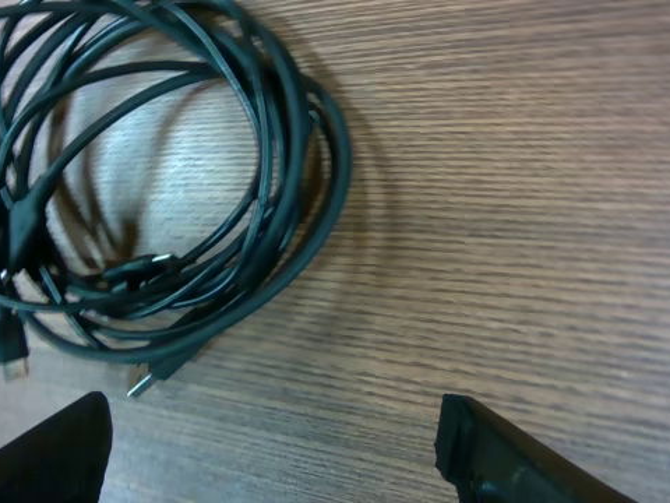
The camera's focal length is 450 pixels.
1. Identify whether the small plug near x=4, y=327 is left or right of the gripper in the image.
Left!
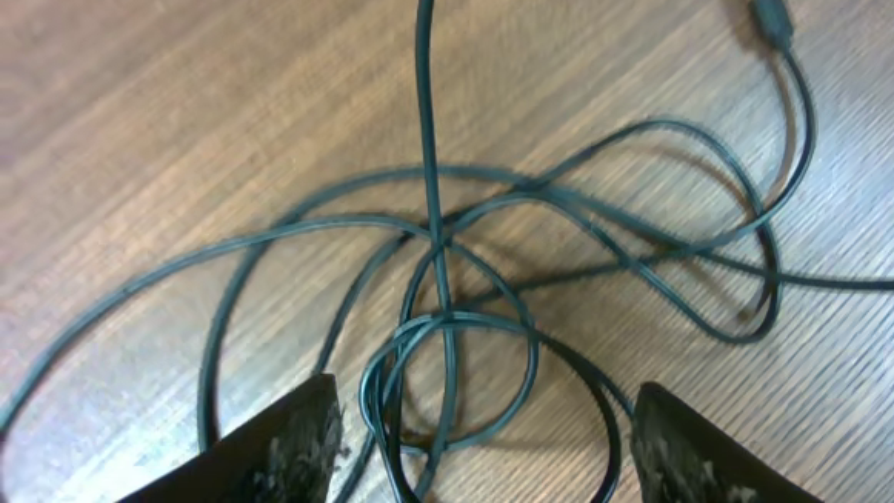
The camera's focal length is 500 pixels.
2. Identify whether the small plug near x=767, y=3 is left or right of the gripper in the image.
Right!
